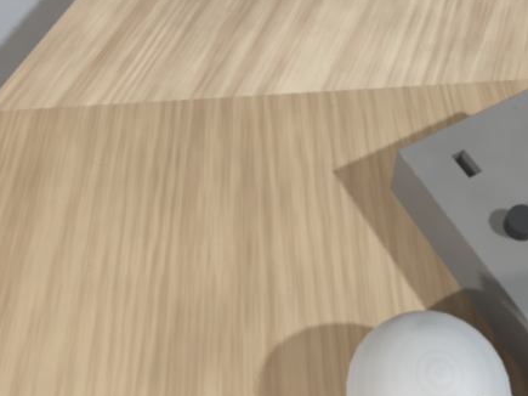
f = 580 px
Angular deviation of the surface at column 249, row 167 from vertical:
90°
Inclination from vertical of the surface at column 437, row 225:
0°
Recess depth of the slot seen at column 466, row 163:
0.4 inches
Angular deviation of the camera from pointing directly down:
31°
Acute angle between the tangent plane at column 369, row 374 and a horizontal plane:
50°
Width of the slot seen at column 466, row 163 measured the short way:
0.3 inches
